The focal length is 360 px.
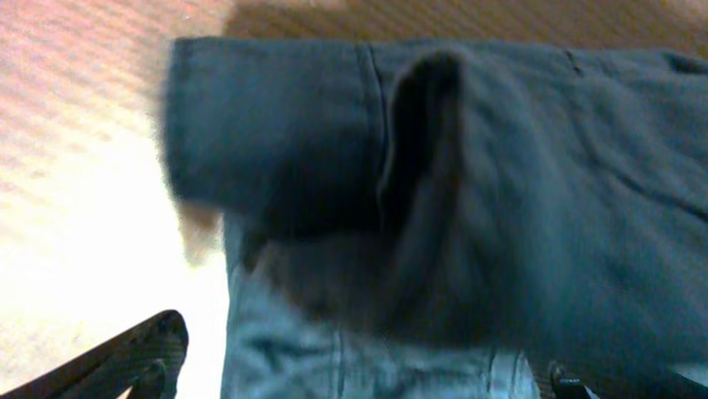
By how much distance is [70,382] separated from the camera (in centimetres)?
6.0

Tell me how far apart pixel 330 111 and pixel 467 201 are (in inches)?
2.01

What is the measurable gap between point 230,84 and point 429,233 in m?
0.076

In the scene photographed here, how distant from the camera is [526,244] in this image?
0.387 ft

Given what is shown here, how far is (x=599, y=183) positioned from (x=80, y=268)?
0.576 ft

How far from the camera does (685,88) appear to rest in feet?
0.397

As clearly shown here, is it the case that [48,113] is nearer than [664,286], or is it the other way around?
[48,113]

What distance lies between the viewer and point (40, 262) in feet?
0.368

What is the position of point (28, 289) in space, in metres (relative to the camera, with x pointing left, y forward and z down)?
(0.105, 0.114, 0.029)

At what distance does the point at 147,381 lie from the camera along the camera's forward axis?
8.3 cm

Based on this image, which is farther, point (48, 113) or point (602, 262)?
point (602, 262)

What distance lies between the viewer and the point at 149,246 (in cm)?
11.6

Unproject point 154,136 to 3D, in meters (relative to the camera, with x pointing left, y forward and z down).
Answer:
(0.060, 0.106, -0.019)

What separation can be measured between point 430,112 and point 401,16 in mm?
30

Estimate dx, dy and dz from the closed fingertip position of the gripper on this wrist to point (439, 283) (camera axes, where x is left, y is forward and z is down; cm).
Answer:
(-2.8, 2.3, -0.6)

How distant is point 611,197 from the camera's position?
124mm

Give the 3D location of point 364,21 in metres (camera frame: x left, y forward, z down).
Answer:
(-0.002, 0.106, -0.053)

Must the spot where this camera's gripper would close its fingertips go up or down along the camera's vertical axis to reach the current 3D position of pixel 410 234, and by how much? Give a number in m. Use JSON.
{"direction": "up", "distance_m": 0.023}

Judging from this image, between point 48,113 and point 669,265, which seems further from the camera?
point 669,265

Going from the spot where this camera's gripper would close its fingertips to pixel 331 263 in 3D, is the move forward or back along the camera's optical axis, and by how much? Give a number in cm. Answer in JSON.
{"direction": "forward", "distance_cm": 2.5}

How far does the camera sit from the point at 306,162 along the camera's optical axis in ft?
0.359

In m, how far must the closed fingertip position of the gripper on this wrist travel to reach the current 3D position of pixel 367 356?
0.043

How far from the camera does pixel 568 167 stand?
0.121 metres

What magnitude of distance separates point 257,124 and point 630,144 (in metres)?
0.125
